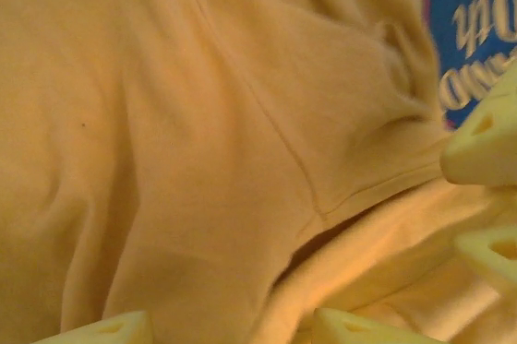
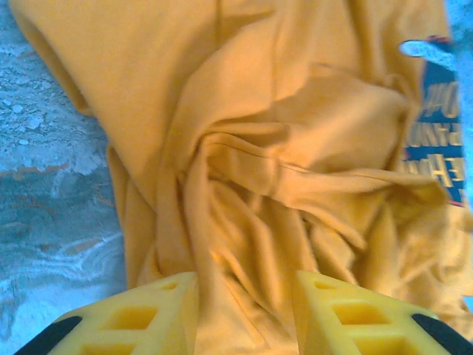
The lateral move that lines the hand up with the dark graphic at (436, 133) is 0.176 m to the right.
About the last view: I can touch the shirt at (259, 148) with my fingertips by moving 0.006 m to the right, 0.029 m up and 0.050 m forward.
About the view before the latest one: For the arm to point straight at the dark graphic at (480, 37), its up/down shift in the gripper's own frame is 0.064 m up.
